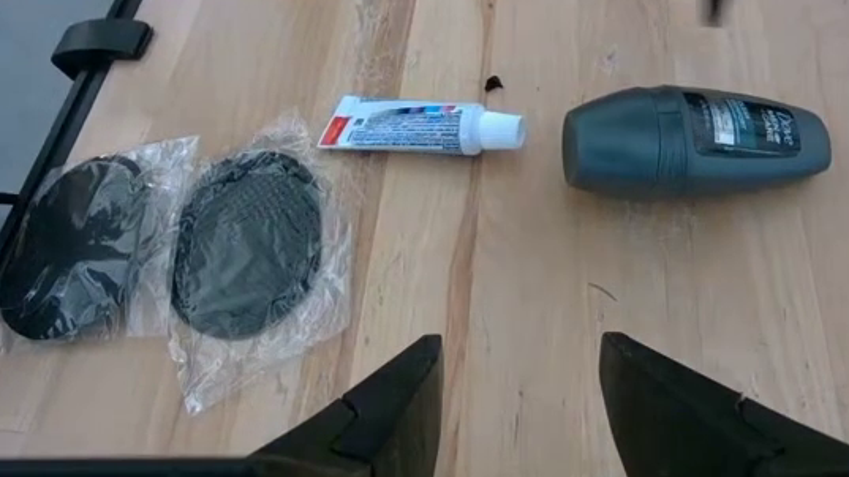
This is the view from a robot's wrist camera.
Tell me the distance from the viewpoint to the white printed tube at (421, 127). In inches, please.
9.5
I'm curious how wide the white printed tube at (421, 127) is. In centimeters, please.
2.6
